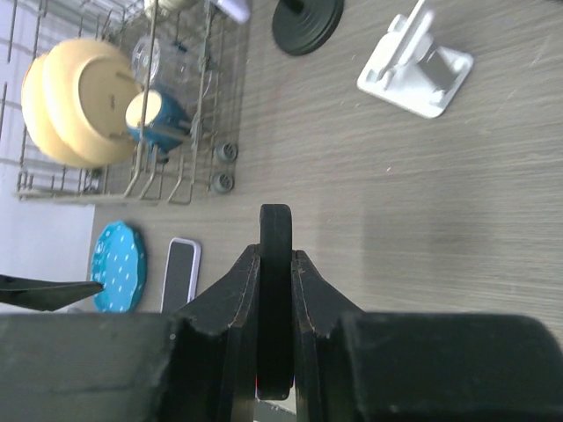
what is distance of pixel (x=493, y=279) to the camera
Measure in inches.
11.8
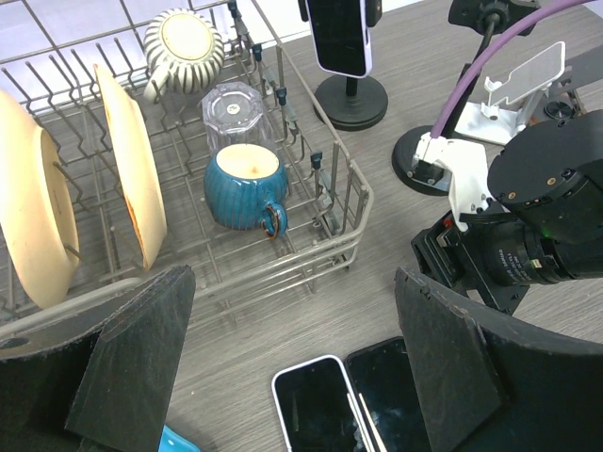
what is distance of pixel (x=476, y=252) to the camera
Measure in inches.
11.5
